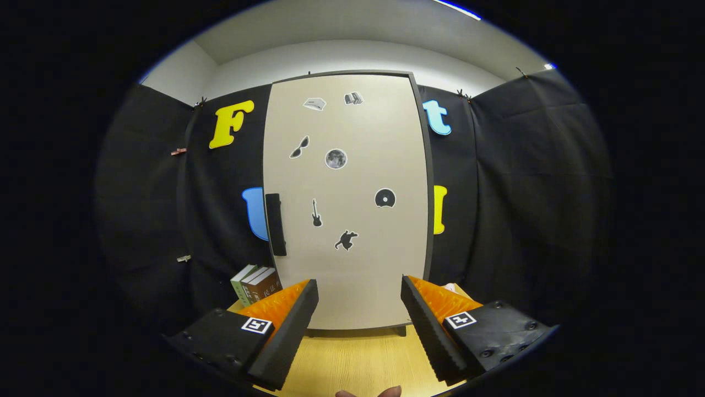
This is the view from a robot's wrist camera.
(1) Compare the depth of the point at (x=453, y=312) and the point at (x=347, y=230). Which is farther? Tell me briefly.
Solution: The point at (x=347, y=230) sits farther back.
(2) Compare the depth of the point at (x=346, y=199) and the point at (x=271, y=318). Which is farther? Tell me briefly.
Solution: The point at (x=346, y=199) sits farther back.
(3) In this picture, how far from the camera is the tall beige cabinet located at (x=352, y=220) (millimeters)? A rough figure will do. Tell me briefly.
Solution: Maybe 349 mm.
(4) Where along the depth axis is the black vertical handle located at (x=275, y=224), counting from the camera (millimeters)? A rough figure will do. Tell me briefly.
Solution: Depth: 333 mm.
(5) Length of the straight line joining the black vertical handle located at (x=275, y=224) and the tall beige cabinet located at (x=352, y=220) (millimeters)? A rough figure will do. Tell me briefly.
Solution: That's roughly 155 mm.
(6) What depth does the camera see the point at (x=373, y=150) at (millimeters)? A rough figure will do. Tell me briefly.
Solution: 342 mm, roughly.
(7) depth of the point at (x=370, y=151)
In millimeters, please. A rough figure will do. Tell me briefly.
Solution: 342 mm, roughly.
